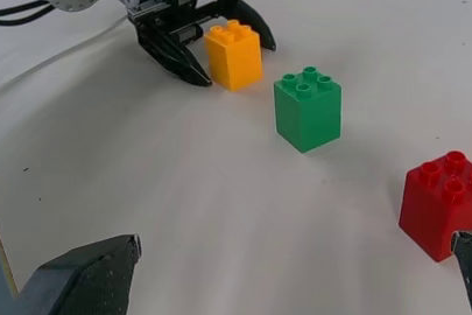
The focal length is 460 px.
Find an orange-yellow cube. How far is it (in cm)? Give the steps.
Position in the image: (232, 44)
Edge pixels: (229, 21), (240, 88)
Span in pixels = √((240 - 229)² + (88 - 21)²) = 68 px
True span ≈ 5.0 cm
Depth = focal length · true span / span in pixels = 460 · 5.0 / 68 = 33.8 cm
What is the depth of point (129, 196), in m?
0.287
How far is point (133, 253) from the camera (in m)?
0.103
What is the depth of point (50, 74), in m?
0.422
